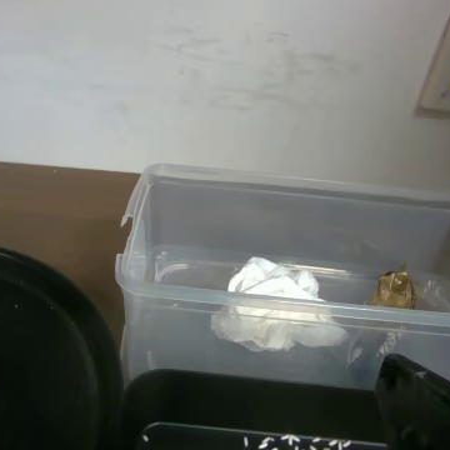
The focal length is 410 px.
fingers to the white tissue forward along the gripper's pointing direction ... 4.5 inches
the white tissue side-to-side offset relative to the gripper ... 1.7 inches right
